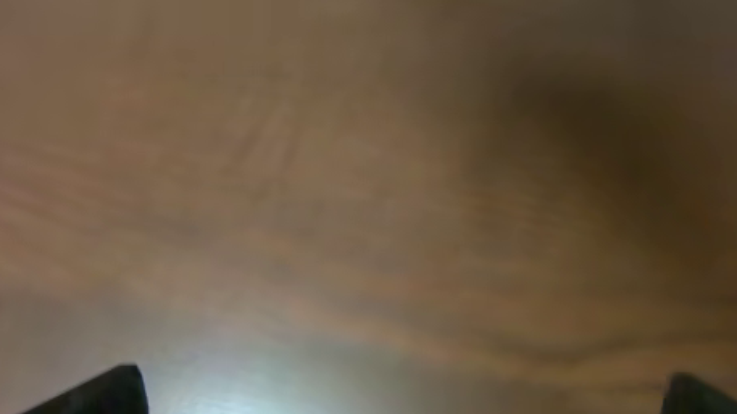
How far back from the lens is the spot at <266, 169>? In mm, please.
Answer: 281 millimeters
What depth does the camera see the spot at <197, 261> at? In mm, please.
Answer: 279 millimeters
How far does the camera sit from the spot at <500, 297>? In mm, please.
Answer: 264 millimeters
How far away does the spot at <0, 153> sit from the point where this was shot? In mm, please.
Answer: 294 millimeters
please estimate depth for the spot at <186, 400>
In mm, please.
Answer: 272 millimeters
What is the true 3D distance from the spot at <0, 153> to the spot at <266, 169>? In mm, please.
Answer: 145 millimeters
